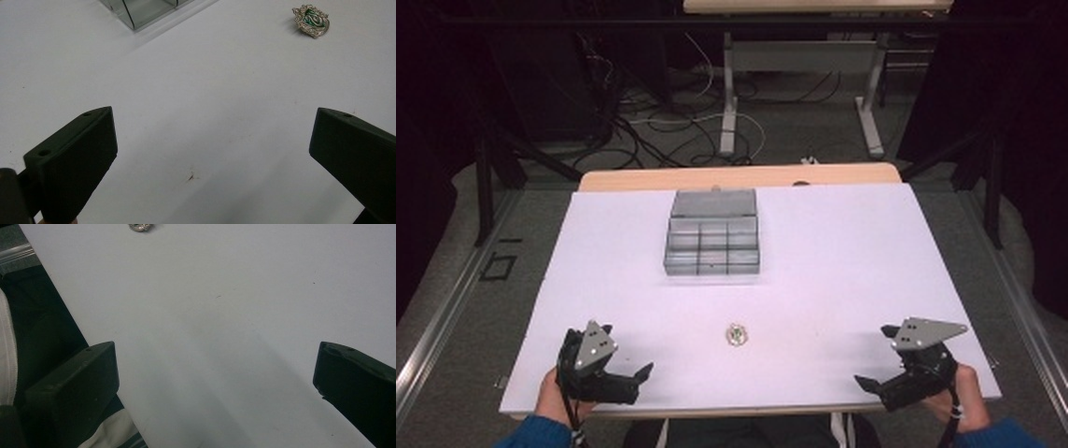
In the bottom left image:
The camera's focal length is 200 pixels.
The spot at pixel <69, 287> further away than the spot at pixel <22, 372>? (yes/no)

Yes

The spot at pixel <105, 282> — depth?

19.9 centimeters

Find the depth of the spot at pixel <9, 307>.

18.6 centimeters

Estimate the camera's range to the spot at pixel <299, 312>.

19.0 centimeters

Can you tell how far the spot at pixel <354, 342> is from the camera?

17.6 centimeters

